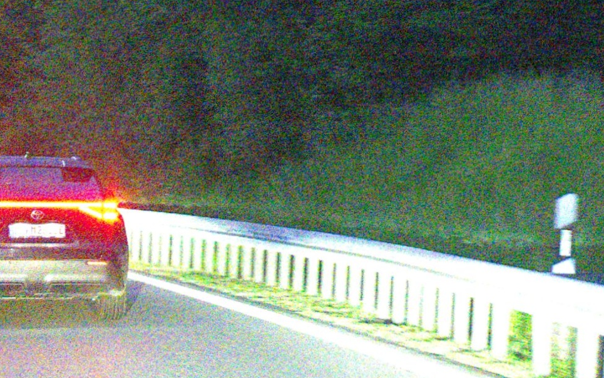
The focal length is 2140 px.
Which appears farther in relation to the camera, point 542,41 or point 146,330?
point 542,41

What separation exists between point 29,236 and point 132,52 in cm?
2570

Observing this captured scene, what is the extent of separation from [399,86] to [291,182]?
8.32 feet

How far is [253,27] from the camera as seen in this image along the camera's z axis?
35703 mm

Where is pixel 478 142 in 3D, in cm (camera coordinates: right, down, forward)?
(237, -62, 2877)

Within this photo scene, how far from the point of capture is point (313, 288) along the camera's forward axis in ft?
83.9

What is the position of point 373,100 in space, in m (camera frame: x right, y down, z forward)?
(1.16, -1.42, 34.74)

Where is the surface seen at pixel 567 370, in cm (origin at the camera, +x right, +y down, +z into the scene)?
(201, 136, 1614)

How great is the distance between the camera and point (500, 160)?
26.6 m

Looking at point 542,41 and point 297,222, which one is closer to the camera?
point 297,222

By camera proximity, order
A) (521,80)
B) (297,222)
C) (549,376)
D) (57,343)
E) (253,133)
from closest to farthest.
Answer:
(549,376), (57,343), (297,222), (521,80), (253,133)

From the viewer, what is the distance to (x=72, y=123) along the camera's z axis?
56946 mm

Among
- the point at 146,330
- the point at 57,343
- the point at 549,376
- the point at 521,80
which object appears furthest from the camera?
the point at 521,80

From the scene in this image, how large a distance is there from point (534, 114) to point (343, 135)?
6.23 meters

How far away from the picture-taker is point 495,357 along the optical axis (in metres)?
17.0

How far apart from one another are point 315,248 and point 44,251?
5.97 meters

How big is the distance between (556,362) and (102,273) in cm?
551

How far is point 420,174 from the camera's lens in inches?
1109

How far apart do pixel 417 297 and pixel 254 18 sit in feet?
60.0

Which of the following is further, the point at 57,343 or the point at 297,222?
the point at 297,222

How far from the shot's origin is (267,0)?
37.2 m

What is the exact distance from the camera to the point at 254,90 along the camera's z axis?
3647 cm

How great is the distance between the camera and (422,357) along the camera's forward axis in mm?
17245
